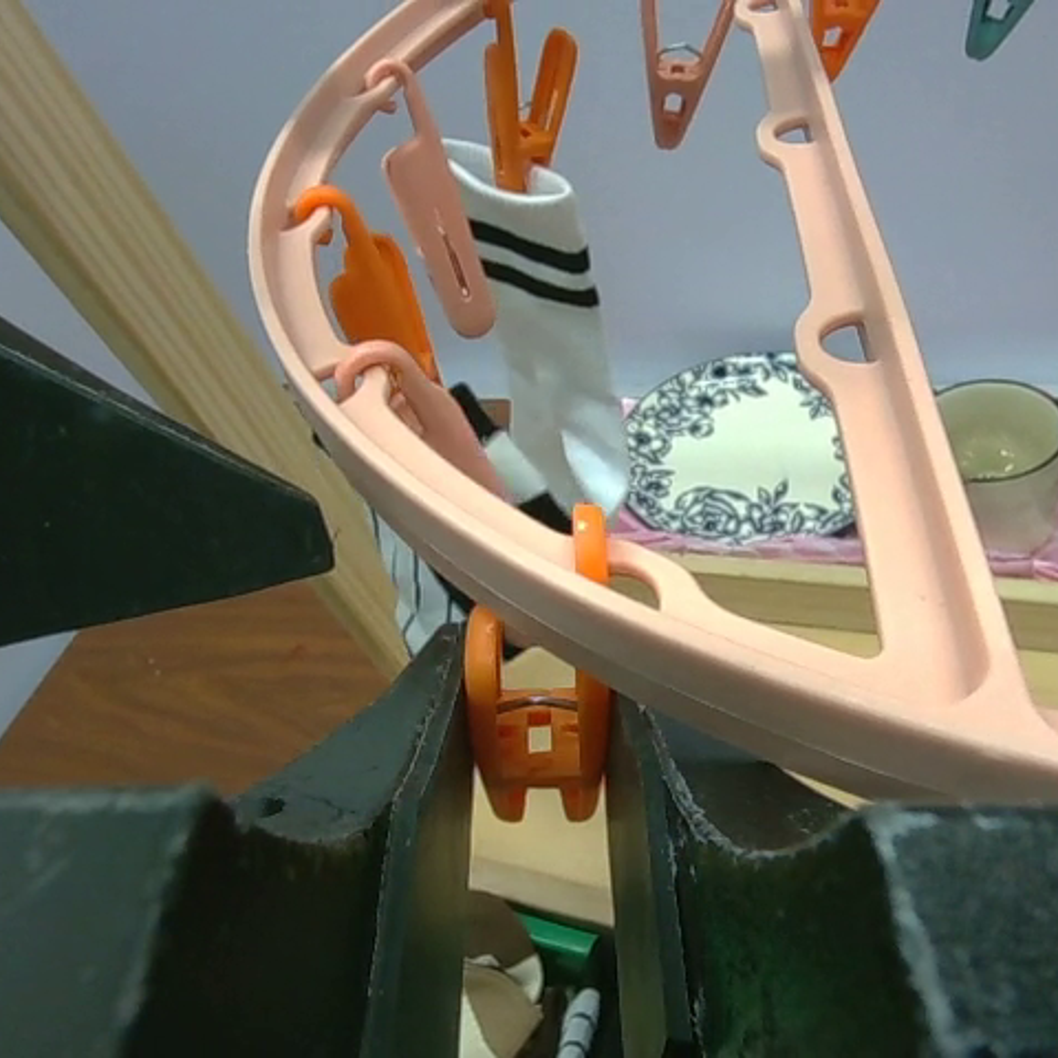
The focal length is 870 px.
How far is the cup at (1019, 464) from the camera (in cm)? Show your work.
Actual size ≈ 10.5 cm
Edge pixels: (992, 380), (1045, 541)
Size in pixels = √((1045 − 992)² + (541 − 380)²) = 169 px
Distance from the camera = focal length × actual size / size in pixels = 870 × 10.5 / 169 = 54.1 cm
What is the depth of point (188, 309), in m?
0.325
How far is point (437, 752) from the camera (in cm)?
9.1
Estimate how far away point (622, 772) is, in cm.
10.7
